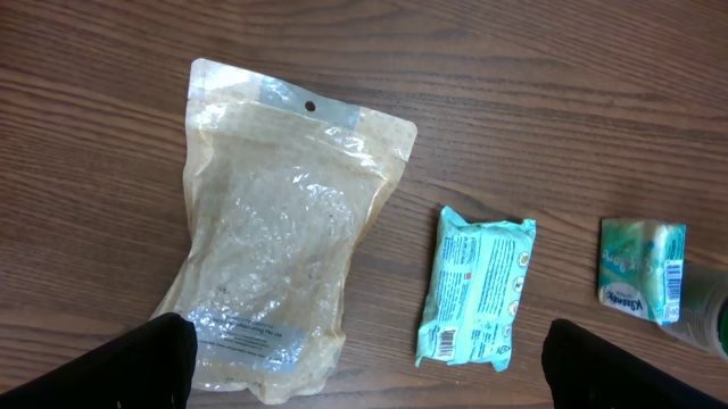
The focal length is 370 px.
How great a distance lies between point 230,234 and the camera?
0.790 ft

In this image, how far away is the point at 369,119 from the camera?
0.850 ft

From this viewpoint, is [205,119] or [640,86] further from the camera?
[640,86]

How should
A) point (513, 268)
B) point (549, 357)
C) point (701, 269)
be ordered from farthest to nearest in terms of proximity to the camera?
point (701, 269) → point (513, 268) → point (549, 357)

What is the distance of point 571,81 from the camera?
0.995 feet

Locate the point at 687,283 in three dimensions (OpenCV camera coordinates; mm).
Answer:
(263, 64, 298)

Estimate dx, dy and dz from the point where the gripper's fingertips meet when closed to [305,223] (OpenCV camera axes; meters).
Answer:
(-0.039, -0.022, 0.155)

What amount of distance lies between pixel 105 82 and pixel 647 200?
444 millimetres

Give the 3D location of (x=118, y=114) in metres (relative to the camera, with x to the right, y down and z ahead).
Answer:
(-0.176, -0.065, 0.261)

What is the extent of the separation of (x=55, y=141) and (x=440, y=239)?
28.4 cm

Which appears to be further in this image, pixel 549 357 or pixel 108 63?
pixel 108 63

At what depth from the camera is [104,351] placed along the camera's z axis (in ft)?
0.231

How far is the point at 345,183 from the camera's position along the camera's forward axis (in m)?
0.257

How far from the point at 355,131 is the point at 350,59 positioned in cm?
6.2

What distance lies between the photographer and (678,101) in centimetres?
31.7

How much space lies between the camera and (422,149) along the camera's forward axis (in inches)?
11.49

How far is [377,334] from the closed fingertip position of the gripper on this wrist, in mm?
217

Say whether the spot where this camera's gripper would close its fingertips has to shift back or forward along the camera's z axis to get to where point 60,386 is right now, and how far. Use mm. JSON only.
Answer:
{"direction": "back", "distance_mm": 36}

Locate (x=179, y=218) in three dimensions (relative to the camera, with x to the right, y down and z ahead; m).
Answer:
(-0.138, 0.010, 0.272)

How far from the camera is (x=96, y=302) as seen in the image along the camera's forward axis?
10.61 inches

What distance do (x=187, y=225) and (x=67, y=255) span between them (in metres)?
0.086

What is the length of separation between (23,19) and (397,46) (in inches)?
10.20

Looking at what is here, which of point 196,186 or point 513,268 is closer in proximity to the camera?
point 196,186

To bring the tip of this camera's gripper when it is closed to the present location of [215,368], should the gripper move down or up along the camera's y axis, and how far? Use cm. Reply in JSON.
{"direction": "down", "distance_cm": 7.8}

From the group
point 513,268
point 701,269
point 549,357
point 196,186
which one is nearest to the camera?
point 549,357

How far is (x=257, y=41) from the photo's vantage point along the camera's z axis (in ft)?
0.885

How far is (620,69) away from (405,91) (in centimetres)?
18.7
